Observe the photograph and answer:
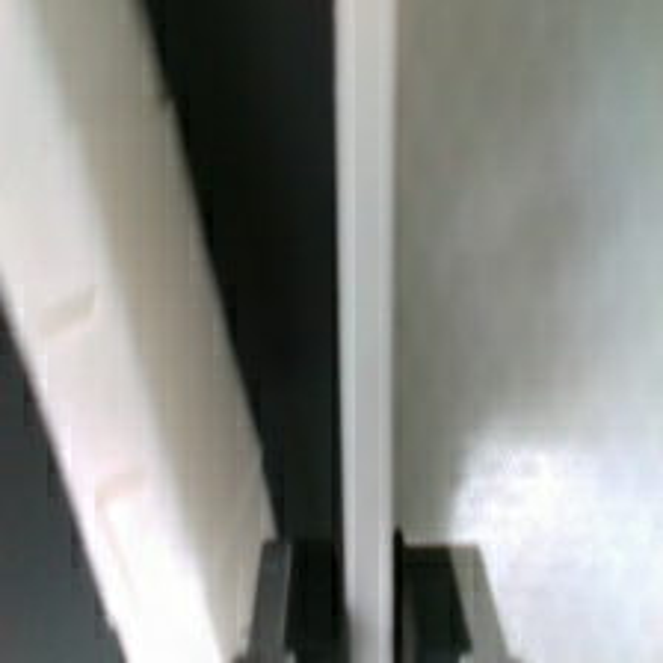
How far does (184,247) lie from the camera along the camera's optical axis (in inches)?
3.76

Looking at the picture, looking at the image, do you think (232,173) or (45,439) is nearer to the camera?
(232,173)

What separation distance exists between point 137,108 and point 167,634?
0.185ft

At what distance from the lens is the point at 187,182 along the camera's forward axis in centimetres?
10.1

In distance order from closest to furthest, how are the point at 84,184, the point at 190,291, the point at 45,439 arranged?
1. the point at 84,184
2. the point at 190,291
3. the point at 45,439

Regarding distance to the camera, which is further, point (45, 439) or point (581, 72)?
point (45, 439)

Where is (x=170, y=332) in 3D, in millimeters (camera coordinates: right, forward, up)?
(-31, 88, -1)

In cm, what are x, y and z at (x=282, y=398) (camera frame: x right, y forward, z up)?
(-1.3, 11.2, -1.0)

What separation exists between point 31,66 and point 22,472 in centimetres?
8.2

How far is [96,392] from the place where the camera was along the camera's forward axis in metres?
0.08

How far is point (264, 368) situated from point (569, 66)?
2.90 inches

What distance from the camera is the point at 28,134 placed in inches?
2.90

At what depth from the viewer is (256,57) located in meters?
0.10

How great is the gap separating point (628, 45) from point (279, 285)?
7.4 cm

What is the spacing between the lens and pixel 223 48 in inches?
3.89

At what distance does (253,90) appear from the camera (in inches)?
3.91

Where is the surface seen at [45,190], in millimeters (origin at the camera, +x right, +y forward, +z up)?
(-47, 75, 12)

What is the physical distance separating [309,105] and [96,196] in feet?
0.14

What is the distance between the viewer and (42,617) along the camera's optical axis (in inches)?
5.40

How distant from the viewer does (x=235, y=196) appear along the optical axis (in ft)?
0.34

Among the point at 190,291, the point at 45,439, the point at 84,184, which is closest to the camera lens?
the point at 84,184

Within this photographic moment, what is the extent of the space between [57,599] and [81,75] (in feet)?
0.32

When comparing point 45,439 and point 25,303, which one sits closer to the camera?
point 25,303
